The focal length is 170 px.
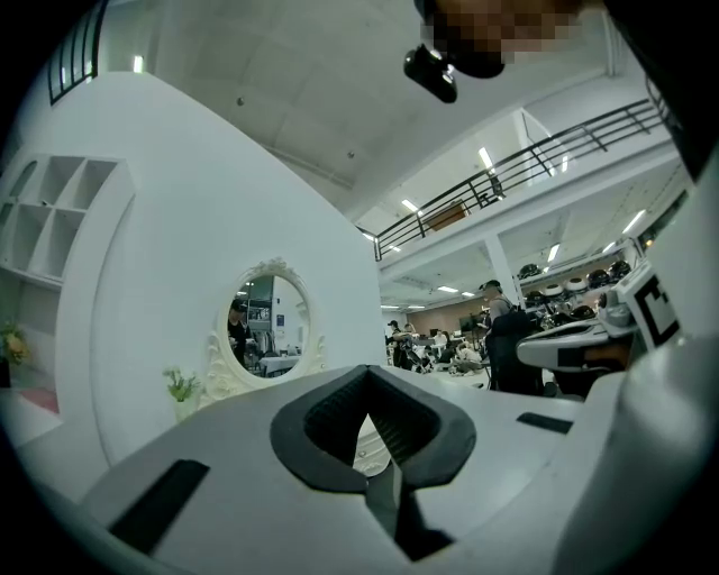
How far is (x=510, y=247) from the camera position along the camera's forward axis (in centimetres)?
255.0

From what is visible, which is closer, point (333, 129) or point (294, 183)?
point (294, 183)

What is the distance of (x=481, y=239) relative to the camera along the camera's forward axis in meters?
2.391

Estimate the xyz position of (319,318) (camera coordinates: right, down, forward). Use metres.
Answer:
(-0.263, 0.199, 1.020)

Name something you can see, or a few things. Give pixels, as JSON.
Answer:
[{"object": "mirror", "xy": [271, 327]}]

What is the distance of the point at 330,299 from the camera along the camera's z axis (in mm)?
1120

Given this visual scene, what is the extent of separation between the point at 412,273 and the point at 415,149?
3.233 meters

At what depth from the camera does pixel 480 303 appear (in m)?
5.470

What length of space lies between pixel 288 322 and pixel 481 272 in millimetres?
4926

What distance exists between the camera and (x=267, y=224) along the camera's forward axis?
3.120ft

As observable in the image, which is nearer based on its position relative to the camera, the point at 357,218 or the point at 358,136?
the point at 358,136

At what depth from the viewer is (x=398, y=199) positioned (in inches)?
199.32

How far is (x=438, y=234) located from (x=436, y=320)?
393.6cm

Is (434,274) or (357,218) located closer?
(434,274)

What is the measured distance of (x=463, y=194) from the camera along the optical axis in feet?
9.719

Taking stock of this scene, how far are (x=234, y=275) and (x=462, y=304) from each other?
665.0 cm

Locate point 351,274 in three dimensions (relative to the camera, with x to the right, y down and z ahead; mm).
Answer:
(-88, -92, 1328)

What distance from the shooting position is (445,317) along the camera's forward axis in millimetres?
5823
